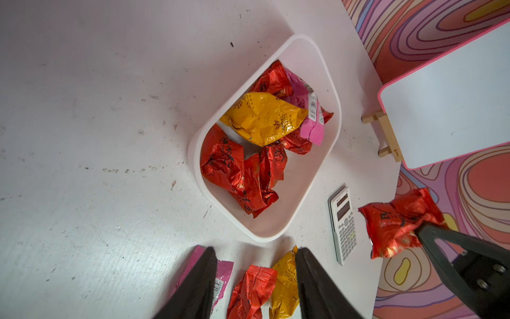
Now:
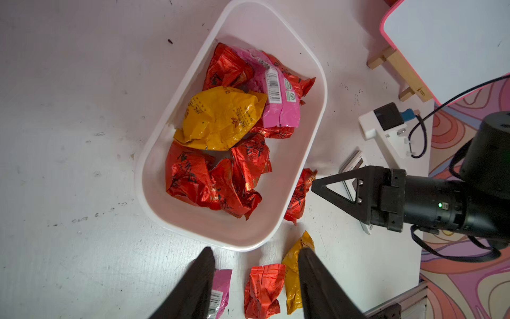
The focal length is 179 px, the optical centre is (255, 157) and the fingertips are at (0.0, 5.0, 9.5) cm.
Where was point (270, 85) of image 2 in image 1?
[311, 104]
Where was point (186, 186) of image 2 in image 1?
[219, 168]
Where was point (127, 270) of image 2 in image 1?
[135, 237]
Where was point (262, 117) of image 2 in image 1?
[300, 127]
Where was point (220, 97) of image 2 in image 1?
[270, 101]
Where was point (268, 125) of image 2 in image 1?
[302, 136]
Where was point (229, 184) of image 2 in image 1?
[256, 177]
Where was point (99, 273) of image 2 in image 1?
[108, 231]
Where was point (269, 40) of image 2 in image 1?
[306, 73]
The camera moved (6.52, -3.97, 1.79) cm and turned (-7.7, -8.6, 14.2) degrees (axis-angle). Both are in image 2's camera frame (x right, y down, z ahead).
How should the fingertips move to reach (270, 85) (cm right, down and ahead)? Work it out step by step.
In image 1: (311, 104)
Lens distortion: small
Without the rotation = (311, 104) rotated by (7.7, 8.6, -14.2) degrees = (326, 55)
Disparity in x = 326 - 270 = 56 px
Pixels from centre = 326 - 255 = 71 px
Depth = (focal length · move right - pixels from centre · move ahead) / disparity = (179 · 6.52 - 71 · 1.79) / 56 = (1167.08 - 127.09) / 56 = 1039.99 / 56 = 18.6 cm
Right of the camera ≈ 1.6 cm
Down from the camera ≈ -7.0 cm
From the fingertips = (right, down, depth) - fingertips = (1.6, -7.0, 18.6) - (0.0, 5.0, 9.5) = (1.6, -12.0, 9.1) cm
Would the fingertips close on that exact spot? no
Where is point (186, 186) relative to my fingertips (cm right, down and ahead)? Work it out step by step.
In image 1: (219, 168)
Lens distortion: small
Without the rotation = (219, 168) rotated by (7.7, 8.6, -14.2) degrees = (247, 149)
Disparity in x = 247 - 186 = 61 px
Pixels from centre = 247 - 255 = -8 px
Depth = (focal length · move right - pixels from centre · move ahead) / disparity = (179 · 6.52 - (-8) · 1.79) / 61 = (1167.08 - (-14.32)) / 61 = 1181.4 / 61 = 19.4 cm
Right of the camera = (x - centre x) · depth / focal length = (186 - 255) · 19.4 / 179 = -7.5 cm
Down from the camera = (y - centre y) · depth / focal length = (186 - 157) · 19.4 / 179 = 3.1 cm
From the fingertips = (right, down, depth) - fingertips = (-7.5, 3.1, 19.4) - (0.0, 5.0, 9.5) = (-7.5, -1.9, 9.9) cm
Would the fingertips close on that exact spot? no
